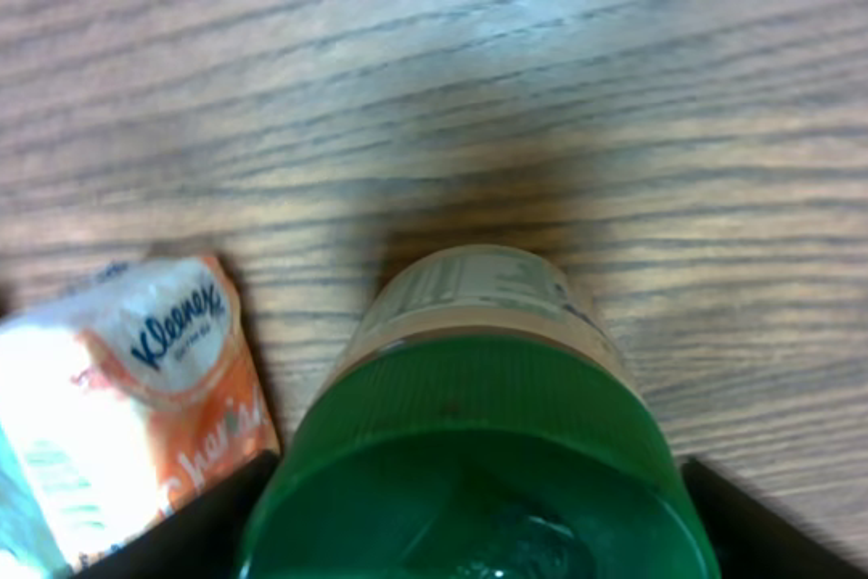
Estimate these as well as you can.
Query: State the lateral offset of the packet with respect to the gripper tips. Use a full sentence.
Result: The TCP must translate sideways to align with the packet, by 7.1cm to the left.
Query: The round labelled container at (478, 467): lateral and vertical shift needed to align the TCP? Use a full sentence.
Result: The lateral and vertical move bringing the gripper in line with the round labelled container is 0.0cm to the left and 2.9cm up.
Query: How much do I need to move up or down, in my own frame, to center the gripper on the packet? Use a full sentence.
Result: The end-effector-frame vertical offset from the gripper line to the packet comes out to 1.4cm up.
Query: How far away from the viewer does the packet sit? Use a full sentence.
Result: In this image, the depth of the packet is roughly 9.9cm.
